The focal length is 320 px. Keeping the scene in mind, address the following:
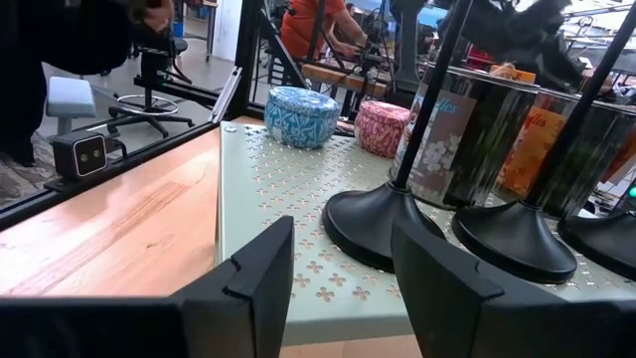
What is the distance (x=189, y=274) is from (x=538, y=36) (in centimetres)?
54.8

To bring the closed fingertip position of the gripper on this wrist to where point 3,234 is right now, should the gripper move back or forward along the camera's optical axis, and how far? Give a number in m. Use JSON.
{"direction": "forward", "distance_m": 0.196}

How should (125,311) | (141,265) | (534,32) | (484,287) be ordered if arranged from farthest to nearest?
(534,32), (141,265), (484,287), (125,311)

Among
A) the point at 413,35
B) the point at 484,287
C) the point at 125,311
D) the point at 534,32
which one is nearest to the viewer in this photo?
the point at 125,311

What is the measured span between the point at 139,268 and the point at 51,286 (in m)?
0.065

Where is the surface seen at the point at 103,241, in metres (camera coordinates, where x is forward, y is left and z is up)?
(0.322, 0.216, -0.061)

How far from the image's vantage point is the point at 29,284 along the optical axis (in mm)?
260

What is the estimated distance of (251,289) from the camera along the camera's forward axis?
0.061 meters

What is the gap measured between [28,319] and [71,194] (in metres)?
0.435

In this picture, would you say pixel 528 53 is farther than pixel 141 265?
Yes

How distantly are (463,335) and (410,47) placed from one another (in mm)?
718

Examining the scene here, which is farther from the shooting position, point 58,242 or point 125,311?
point 58,242

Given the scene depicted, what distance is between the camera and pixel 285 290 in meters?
0.089

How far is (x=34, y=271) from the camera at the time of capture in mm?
273

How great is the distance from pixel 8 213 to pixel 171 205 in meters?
0.153

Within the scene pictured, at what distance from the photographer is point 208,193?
442 millimetres

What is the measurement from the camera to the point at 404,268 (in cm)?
9.2

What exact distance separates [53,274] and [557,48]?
65.6 cm

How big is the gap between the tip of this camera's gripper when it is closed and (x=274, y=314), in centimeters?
4.0

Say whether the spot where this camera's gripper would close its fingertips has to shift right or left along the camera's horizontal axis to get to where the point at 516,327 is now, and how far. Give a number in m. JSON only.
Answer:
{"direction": "right", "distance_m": 0.020}

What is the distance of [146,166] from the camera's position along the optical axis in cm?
47.5

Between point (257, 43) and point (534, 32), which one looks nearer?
point (534, 32)

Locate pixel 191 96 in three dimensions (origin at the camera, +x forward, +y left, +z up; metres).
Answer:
(0.779, 0.308, 0.202)

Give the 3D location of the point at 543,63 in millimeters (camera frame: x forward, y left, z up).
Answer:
(461, -326, 169)

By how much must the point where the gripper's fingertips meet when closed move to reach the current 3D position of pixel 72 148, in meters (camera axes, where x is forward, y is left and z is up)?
(0.272, 0.305, 0.056)

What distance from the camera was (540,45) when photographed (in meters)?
0.459

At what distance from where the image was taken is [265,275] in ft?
0.226
